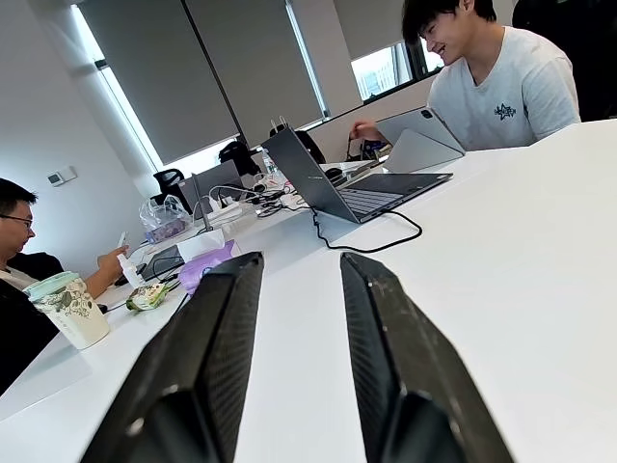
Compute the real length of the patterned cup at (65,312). 15 centimeters
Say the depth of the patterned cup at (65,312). 53 centimeters
